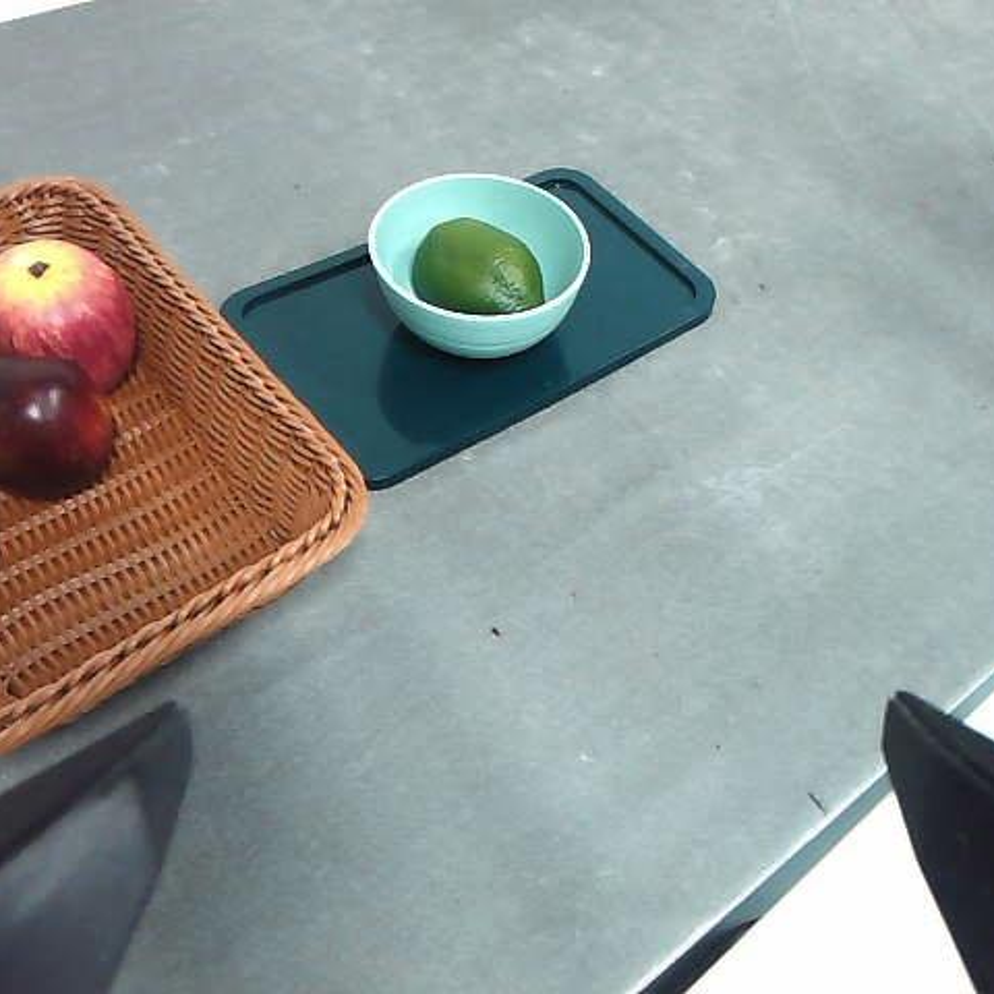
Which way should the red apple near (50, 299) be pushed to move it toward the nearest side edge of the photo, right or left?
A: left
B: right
A: left
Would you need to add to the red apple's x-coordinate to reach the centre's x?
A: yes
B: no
A: yes
